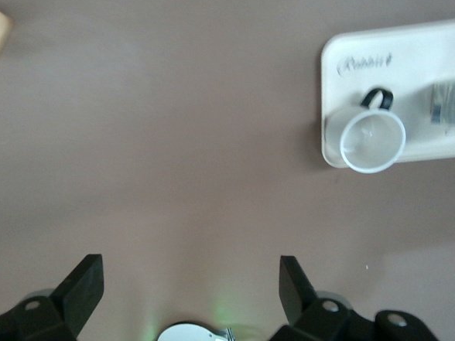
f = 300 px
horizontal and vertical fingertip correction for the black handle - Right 28.8 cm; up 12.5 cm.
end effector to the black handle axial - 31.6 cm.
